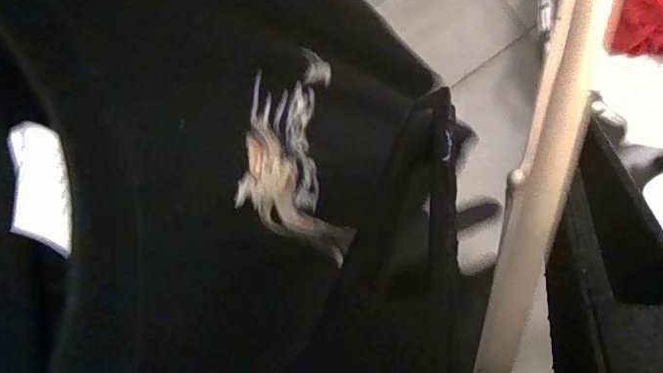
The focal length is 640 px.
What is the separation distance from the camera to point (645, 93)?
865 mm

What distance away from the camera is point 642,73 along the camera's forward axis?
866 millimetres

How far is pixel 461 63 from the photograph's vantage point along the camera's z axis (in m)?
1.29

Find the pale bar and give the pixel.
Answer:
(566,69)

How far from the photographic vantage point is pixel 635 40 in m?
0.83

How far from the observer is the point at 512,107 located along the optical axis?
126.1 cm

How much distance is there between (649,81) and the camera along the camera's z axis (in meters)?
0.86

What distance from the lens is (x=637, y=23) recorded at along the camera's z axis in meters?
0.81
